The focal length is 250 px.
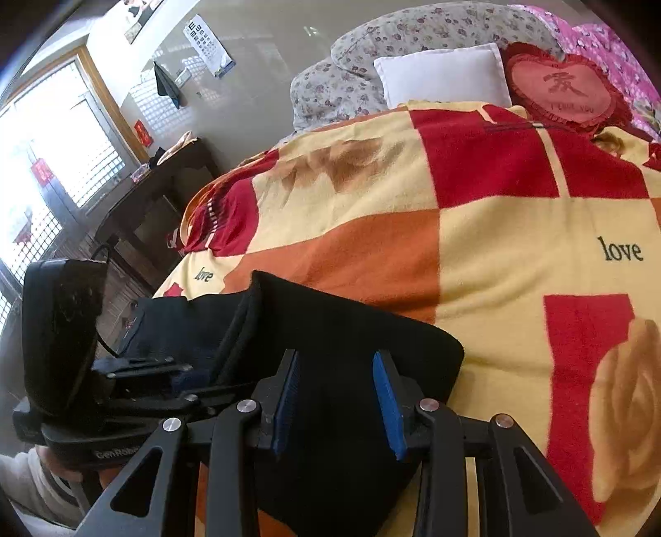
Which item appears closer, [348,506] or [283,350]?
[348,506]

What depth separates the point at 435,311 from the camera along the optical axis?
16.4cm

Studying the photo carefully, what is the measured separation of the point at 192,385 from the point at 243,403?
96 millimetres

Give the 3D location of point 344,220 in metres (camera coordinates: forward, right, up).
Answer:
(0.252, 0.013, 0.074)

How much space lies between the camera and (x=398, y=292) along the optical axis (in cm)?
18.0

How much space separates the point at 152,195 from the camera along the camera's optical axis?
4.008 ft

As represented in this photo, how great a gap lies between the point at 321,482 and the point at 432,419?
85 millimetres

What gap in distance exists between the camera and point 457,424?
0.065 metres

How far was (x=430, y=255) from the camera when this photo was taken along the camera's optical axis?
0.188 m

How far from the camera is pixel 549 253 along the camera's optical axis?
0.474 ft

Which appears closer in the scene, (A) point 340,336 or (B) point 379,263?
(A) point 340,336

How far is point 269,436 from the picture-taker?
0.218 ft

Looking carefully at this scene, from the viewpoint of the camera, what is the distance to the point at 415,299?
173 mm

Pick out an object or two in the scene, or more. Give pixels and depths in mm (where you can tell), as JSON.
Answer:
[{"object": "white pillow", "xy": [446, 74]}, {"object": "floral quilt", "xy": [372, 54]}, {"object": "dark table", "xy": [145, 198], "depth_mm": 1182}, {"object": "pants", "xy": [347, 331], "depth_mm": 148}, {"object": "red heart cushion", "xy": [566, 91]}]

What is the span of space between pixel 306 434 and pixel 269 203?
1.017 ft

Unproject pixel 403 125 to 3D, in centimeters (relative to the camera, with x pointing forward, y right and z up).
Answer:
(33.0, 11.4, 26.7)

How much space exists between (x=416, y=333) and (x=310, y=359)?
0.209ft

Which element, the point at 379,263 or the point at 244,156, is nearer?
the point at 379,263
